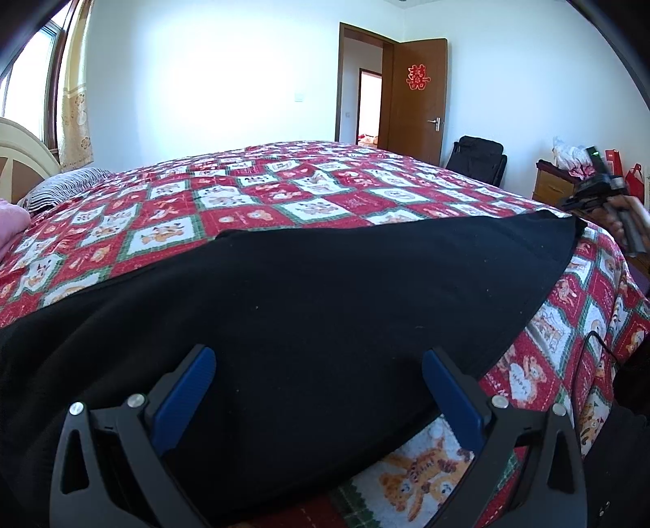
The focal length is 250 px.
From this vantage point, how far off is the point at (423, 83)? 6.2 ft
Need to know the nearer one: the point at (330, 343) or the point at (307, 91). The point at (330, 343)
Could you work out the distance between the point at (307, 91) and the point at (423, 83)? 4.2 ft
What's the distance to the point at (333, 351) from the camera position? 0.4 ft
